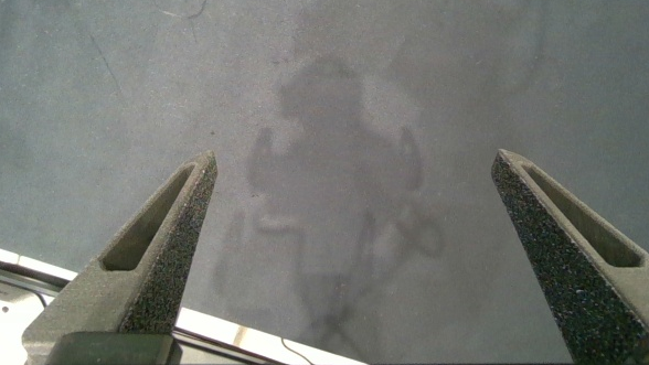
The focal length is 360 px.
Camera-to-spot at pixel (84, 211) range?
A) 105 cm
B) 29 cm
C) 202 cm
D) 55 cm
B) 29 cm
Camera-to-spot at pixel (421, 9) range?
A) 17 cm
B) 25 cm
B) 25 cm
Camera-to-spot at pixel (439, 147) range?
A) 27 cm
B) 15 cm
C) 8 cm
A) 27 cm
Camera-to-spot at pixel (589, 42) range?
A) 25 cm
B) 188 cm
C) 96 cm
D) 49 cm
A) 25 cm
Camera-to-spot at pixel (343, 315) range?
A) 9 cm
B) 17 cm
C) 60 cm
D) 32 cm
D) 32 cm
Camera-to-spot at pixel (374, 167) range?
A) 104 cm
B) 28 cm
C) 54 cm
B) 28 cm
